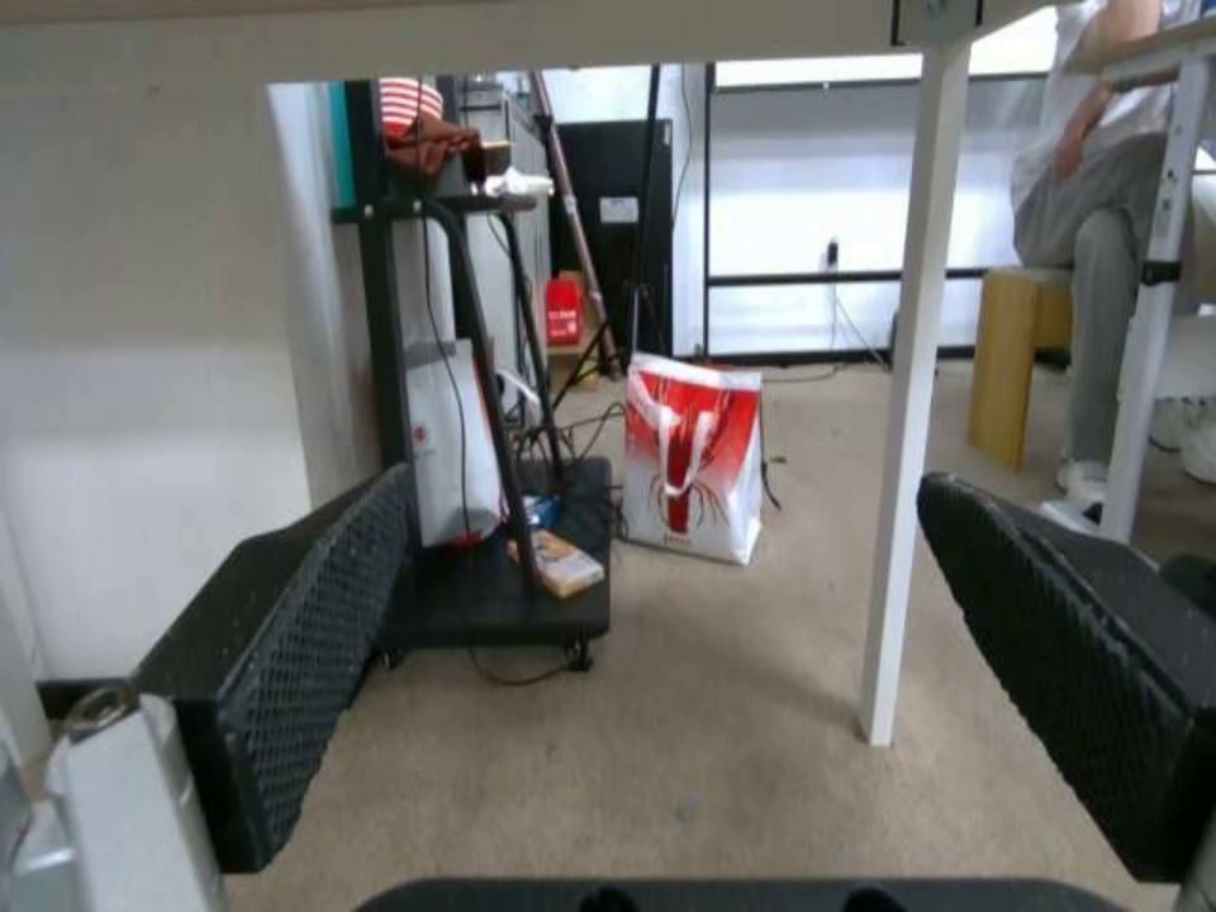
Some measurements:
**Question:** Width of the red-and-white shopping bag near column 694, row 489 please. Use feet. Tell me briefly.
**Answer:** 0.9 feet, roughly.

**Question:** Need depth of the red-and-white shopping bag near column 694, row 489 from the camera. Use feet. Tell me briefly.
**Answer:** Estimated at 4.2 feet.

